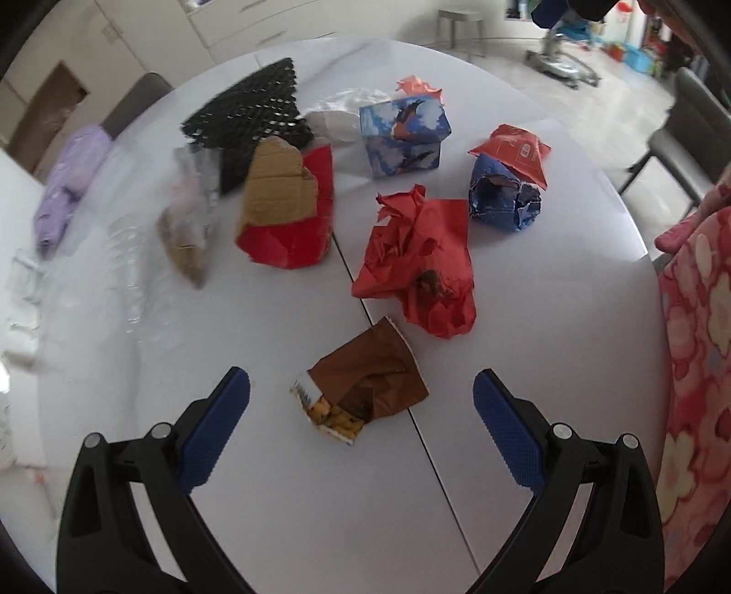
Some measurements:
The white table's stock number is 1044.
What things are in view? Crumpled wrappers, cardboard, black mesh, clear plastic, a table, chairs
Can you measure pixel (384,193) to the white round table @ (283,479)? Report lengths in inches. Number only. 7.7
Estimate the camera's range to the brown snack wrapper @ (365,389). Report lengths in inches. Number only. 5.2
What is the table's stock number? 1044
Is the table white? Yes, it is white.
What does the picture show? A gripper with two blue-padded fingers is over a white table scattered with crumpled wrappers, cardboard, plastic and black mesh.
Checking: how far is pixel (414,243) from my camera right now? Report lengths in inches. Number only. 5.1
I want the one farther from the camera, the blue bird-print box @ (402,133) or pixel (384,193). pixel (384,193)
